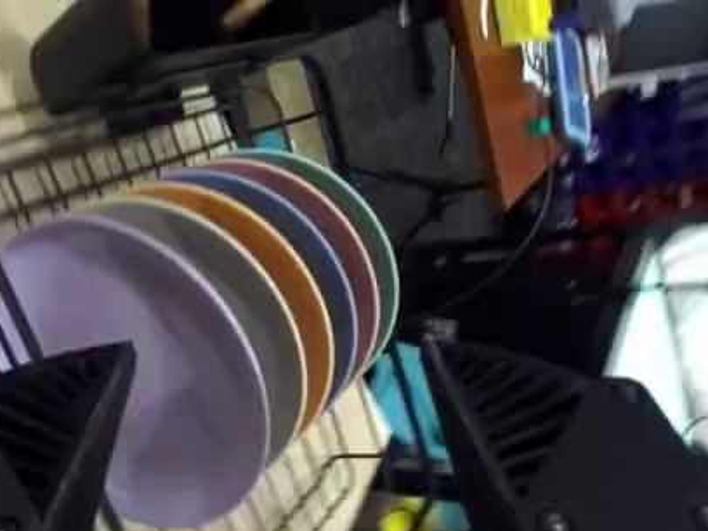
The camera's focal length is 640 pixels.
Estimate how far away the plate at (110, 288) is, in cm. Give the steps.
True size ≈ 15.6 cm
Opposite edges: (85, 215), (223, 514)
Size in the image = √((223 - 85)² + (514 - 215)²) = 329 px
Distance = focal length · true size / size in the image = 640 · 15.6 / 329 = 30.3 cm
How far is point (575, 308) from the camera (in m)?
2.10
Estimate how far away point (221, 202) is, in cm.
31.6
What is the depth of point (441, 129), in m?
3.72
